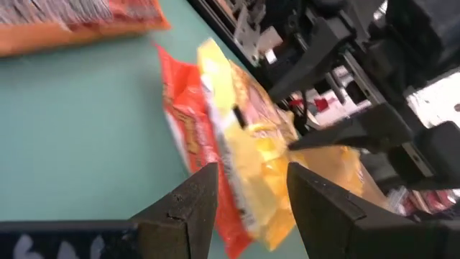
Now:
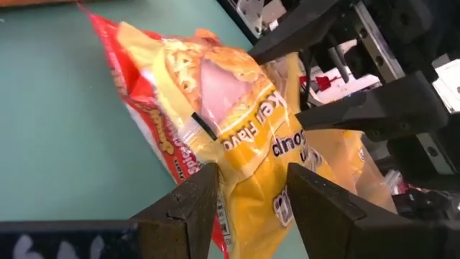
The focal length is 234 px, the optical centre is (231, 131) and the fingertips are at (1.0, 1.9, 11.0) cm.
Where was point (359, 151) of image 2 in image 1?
[358, 172]
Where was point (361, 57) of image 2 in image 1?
[356, 89]
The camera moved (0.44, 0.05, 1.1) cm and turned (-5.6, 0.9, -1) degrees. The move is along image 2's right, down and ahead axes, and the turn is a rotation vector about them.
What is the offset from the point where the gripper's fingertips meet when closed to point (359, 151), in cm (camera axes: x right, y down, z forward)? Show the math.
Same point in image 1: (358, 172)
Lens distortion: small
Without the rotation = (358, 172) rotated by (5.6, -0.9, 1) degrees = (351, 151)
Parallax in x = 351 − 359 = -8 px, too small to triangulate
Estimated depth ≈ 27.7 cm
Right of the camera = (x − centre x) × depth ÷ focal length = (359 − 231) × 27.7 ÷ 234 = 15.2 cm
Down from the camera = (y − centre y) × depth ÷ focal length = (151 − 131) × 27.7 ÷ 234 = 2.4 cm
Offset = (right, down, depth) − fingertips = (15.2, 2.4, 27.7) − (1.0, 1.9, 11.0) = (14.2, 0.5, 16.7) cm
Is that point where the fingertips would close? no
